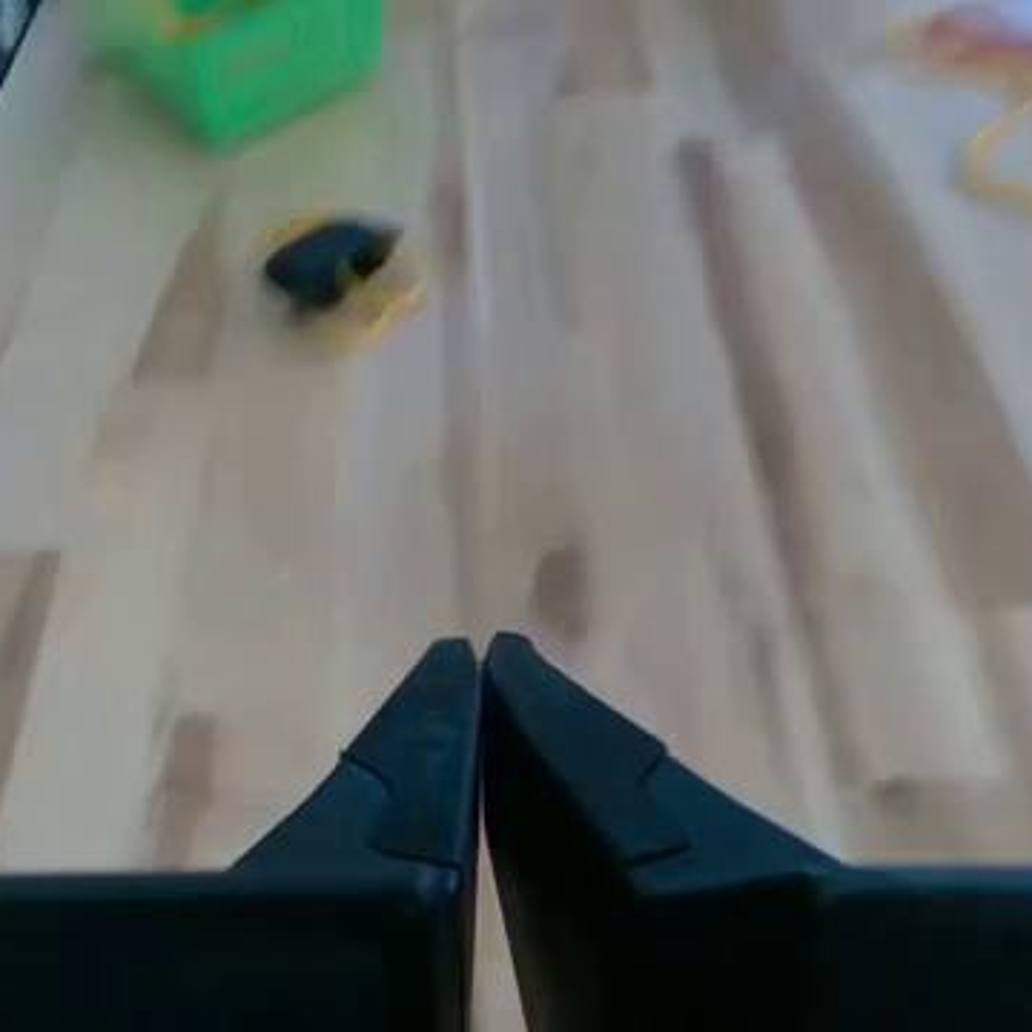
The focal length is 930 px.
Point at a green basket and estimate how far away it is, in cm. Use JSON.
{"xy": [250, 67], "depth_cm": 38.8}
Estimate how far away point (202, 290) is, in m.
0.362
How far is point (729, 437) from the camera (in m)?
0.304
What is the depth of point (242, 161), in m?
0.408
